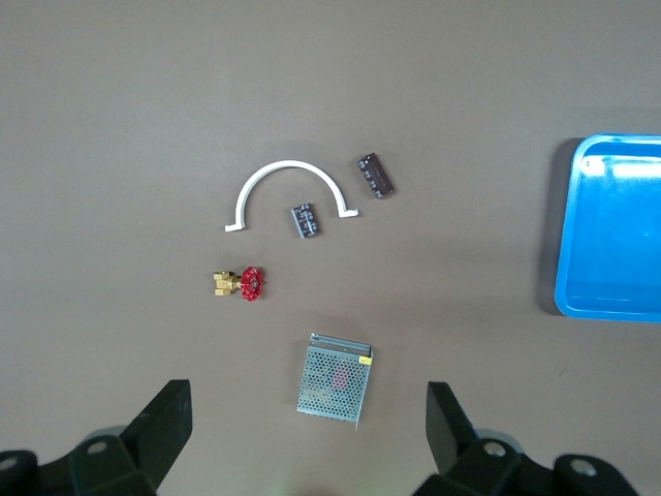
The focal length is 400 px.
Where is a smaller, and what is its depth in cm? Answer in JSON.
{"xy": [304, 216], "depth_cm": 58.7}
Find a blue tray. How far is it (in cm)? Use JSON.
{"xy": [609, 266], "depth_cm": 59.7}
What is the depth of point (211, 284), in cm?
63.7
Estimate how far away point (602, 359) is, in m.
0.620
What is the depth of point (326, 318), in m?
0.635
